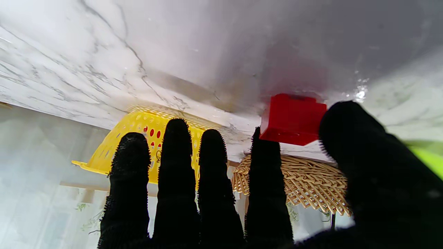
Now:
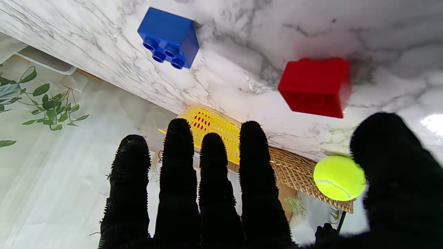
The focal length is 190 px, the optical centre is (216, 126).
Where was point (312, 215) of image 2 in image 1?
[304, 217]
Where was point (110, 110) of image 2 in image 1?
[30, 144]
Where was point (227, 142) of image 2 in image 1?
hidden
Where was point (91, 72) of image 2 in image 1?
out of view
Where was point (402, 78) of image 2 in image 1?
out of view
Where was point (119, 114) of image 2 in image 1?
[44, 148]
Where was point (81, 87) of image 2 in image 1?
out of view
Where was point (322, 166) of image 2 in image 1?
hidden
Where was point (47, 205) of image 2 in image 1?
out of view
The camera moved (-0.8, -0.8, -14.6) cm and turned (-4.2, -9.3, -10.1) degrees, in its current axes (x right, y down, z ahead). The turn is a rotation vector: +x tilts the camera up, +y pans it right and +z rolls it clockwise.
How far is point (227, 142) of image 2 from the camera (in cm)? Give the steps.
Match in image 1: hidden, so can't triangulate
Depth by eye ~ 35.0 cm
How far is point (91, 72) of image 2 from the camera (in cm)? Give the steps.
Match in image 1: out of view, so can't triangulate
Depth by eye ~ 47.3 cm
